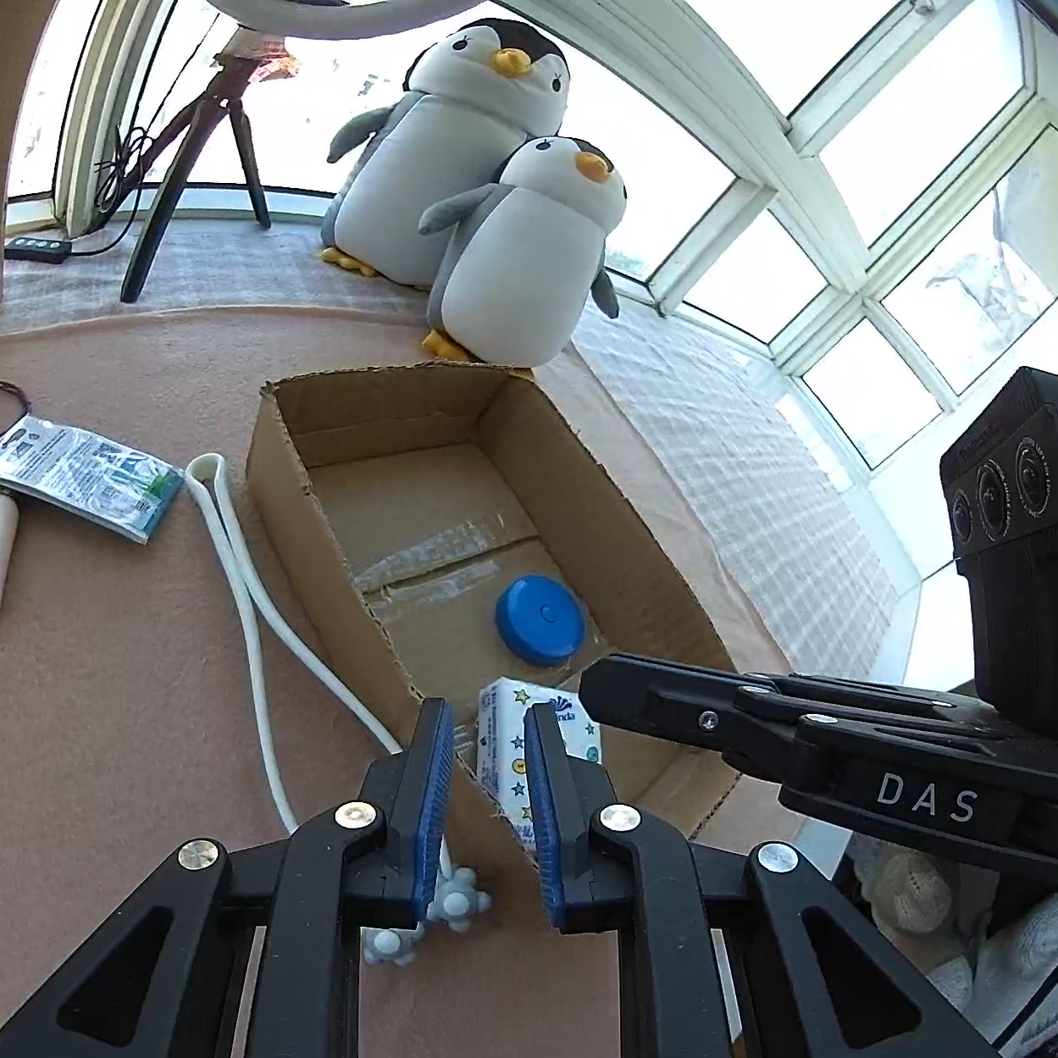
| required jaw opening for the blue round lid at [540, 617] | 5.1 centimetres |
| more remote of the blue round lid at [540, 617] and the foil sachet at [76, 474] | the blue round lid |
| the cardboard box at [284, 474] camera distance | 19.6 centimetres |
